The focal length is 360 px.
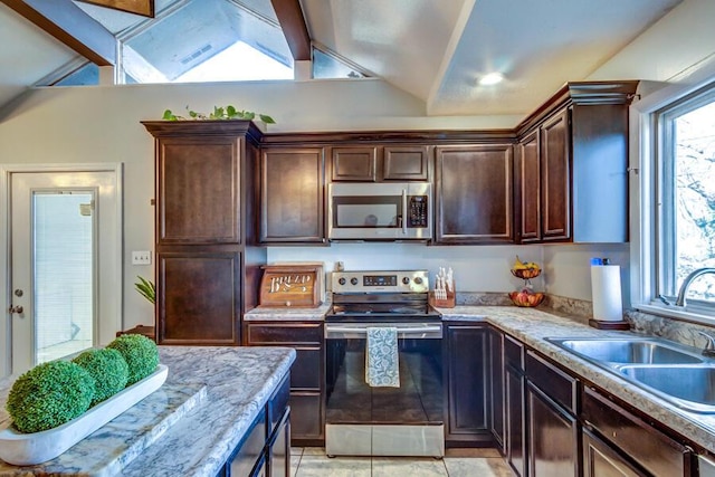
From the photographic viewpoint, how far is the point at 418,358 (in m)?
2.39

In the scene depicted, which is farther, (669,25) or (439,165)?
(439,165)

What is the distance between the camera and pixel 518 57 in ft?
6.69

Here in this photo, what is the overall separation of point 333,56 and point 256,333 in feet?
7.70

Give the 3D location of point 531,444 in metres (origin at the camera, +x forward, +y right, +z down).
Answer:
(1.85, 0.88, 1.04)

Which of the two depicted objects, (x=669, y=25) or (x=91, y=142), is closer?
(x=669, y=25)

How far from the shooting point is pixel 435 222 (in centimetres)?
274

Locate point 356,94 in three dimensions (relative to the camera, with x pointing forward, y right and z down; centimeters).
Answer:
(309, 0, -122)

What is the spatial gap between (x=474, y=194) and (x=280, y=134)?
4.99 feet

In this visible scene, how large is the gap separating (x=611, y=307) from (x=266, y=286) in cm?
223

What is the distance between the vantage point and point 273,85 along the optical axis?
3.13m

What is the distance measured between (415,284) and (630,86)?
181cm

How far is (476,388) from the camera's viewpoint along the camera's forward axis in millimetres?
2402

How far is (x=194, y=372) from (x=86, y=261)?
103 inches

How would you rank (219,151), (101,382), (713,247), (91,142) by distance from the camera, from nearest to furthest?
(101,382)
(713,247)
(219,151)
(91,142)

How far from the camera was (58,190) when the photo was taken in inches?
123

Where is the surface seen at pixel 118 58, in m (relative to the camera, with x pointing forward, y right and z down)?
(3.19, -2.09, -1.58)

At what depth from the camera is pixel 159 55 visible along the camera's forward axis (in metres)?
3.19

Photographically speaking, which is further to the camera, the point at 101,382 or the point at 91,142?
the point at 91,142

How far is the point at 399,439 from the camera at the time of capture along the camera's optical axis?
2.37m

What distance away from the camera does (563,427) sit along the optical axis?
1.52 metres

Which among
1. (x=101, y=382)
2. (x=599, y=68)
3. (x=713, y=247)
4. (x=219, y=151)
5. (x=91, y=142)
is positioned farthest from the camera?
(x=91, y=142)

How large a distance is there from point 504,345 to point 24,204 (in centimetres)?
395
